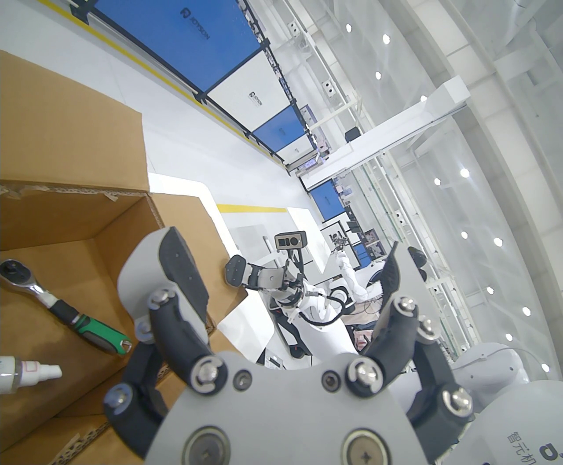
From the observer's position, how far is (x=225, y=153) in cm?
280.0

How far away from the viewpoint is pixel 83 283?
31.2cm

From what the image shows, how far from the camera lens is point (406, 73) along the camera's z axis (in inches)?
189.79

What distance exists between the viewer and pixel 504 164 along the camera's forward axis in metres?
3.971

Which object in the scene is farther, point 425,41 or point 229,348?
point 425,41

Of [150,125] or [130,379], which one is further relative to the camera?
[150,125]

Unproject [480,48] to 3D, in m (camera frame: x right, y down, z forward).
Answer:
(3.785, -3.621, 3.595)

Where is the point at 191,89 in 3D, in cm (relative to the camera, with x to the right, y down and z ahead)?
(-123.2, -182.6, 259.9)

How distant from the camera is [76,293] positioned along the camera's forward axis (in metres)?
0.298

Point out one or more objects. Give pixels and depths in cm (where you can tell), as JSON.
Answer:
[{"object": "green-handled ratchet wrench", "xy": [60, 306], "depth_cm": 26.2}, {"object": "white spray bottle", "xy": [23, 369]}]

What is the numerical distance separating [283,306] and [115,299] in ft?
1.009

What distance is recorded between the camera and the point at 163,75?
2.178m

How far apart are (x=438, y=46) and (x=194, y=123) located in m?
5.070

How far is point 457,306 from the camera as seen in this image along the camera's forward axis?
5.882 m

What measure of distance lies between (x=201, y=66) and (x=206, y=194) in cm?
247.2

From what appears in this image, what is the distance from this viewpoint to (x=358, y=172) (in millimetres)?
6872

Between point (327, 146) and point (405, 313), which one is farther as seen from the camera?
point (327, 146)

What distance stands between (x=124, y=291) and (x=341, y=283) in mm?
2008
